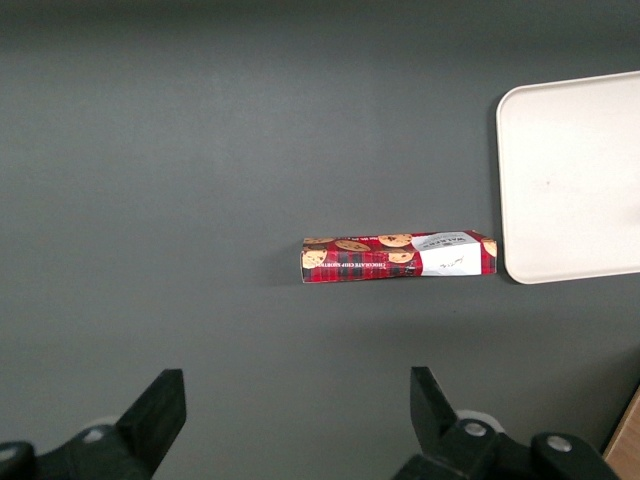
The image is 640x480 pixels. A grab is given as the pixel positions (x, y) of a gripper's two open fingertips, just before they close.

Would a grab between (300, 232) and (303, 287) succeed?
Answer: No

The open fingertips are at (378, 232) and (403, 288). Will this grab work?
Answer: Yes

